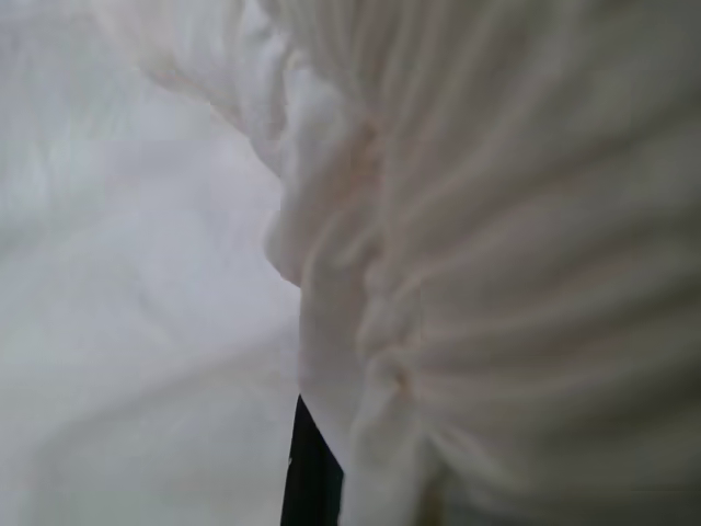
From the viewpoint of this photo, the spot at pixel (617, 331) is 0.084 m away.
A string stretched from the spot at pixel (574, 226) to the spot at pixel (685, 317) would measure 0.026 m.
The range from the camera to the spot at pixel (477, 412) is 0.084 m.
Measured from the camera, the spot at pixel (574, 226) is 0.093 m away.
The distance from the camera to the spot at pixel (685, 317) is 0.081 m.
